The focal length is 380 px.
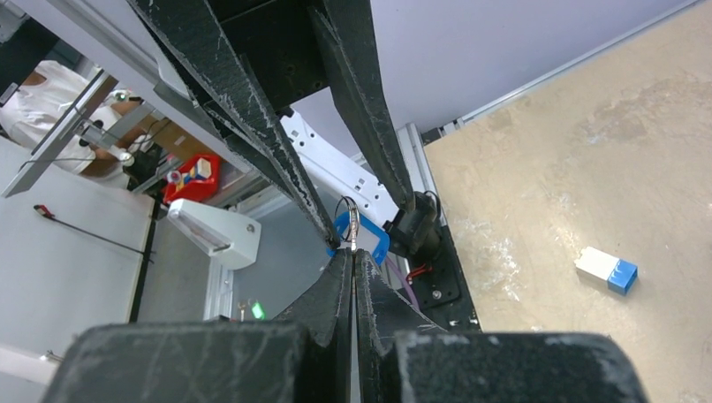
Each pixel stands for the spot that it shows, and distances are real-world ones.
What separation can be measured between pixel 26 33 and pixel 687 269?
124.9cm

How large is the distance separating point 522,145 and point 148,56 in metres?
0.633

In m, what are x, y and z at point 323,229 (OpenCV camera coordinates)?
(-0.011, 0.010, 0.137)

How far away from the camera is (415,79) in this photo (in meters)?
0.738

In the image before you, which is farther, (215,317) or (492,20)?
(215,317)

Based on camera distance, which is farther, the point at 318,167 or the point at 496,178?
the point at 496,178

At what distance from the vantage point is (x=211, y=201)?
1149 mm

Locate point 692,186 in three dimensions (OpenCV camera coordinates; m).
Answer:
(0.433, -0.020, 0.486)

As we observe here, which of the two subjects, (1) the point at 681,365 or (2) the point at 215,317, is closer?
(1) the point at 681,365

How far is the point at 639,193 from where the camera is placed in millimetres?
516

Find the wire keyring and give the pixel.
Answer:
(352, 226)

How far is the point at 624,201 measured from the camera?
1.709 ft

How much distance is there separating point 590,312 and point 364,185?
0.330m

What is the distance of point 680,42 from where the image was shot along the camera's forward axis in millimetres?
591

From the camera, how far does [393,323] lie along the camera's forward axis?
77 millimetres

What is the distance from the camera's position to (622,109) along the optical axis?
588mm

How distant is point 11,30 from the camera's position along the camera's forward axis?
810mm

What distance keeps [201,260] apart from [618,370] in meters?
2.599
